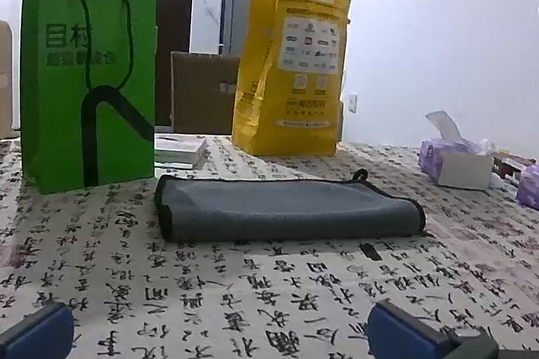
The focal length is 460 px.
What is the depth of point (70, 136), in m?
0.56
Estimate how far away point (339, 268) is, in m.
0.41
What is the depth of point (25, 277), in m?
0.35
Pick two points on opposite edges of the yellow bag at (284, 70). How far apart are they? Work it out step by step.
Actual span ≈ 19.2 cm
Edges: (239, 67), (341, 75)
Span in the image = √((341 - 239)² + (75 - 67)²) = 102 px
